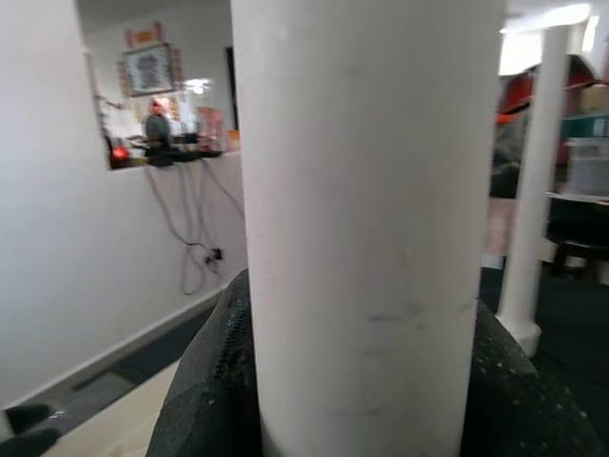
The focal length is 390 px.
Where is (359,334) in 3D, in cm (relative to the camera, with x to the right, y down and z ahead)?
(0.8, 1.6, 5.7)

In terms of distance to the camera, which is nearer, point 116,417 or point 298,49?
point 298,49

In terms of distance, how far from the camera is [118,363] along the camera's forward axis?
0.546 m

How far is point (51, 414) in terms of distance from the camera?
1.503 ft

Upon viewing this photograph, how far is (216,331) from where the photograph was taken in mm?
69

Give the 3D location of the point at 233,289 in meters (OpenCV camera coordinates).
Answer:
(-0.015, 0.014, 0.081)

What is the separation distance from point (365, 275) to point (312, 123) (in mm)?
23

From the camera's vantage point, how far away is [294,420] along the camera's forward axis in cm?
5.7

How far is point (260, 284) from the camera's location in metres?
0.060

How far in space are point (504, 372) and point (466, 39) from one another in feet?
0.176

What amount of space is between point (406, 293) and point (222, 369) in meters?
0.032

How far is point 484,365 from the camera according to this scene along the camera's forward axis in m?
0.068

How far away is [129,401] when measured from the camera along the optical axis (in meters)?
0.443

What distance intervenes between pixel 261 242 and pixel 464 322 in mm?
35

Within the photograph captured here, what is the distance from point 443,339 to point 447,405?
0.41 inches

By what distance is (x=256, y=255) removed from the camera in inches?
2.42

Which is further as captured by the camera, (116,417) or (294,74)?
(116,417)

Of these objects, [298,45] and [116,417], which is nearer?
[298,45]

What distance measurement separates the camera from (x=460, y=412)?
6.1 centimetres

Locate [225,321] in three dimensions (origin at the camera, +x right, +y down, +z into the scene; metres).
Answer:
(-0.014, 0.018, 0.070)
